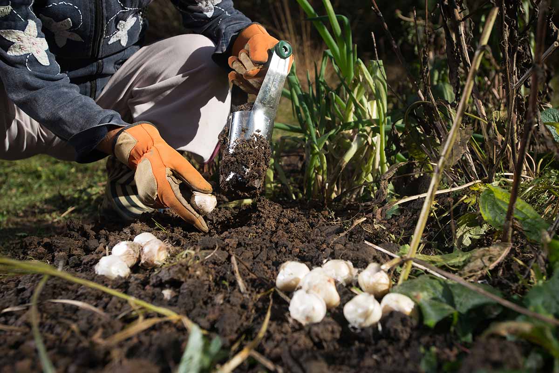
Input: If you measured straight from the blue sleeve cuff located at x=92, y=142 to the orange gardening glove located at x=160, y=171 with a ruler, what would you get? Measure in centimetres.
Output: ~12.3 cm
Input: I'd like to know which is nearer the camera: the spot at pixel x=126, y=313 or the glove cuff located at x=129, y=142.
Output: the spot at pixel x=126, y=313
Input: the depth at the orange gardening glove located at x=160, y=171? Measure in centimetres.
Output: ~97.0 cm
Input: Determine whether the spot at pixel x=201, y=52 is located at a distance greater than 90 cm from the camera. True or false?
Output: true
Input: What depth would a depth sensor at the camera report for the blue sleeve cuff located at x=92, y=142? Measure in centimetres.
Output: ~97.3 cm
Input: I'd like the distance from the camera to the spot at pixel x=39, y=60. Measure in centimetres.
Output: ~96.1 cm
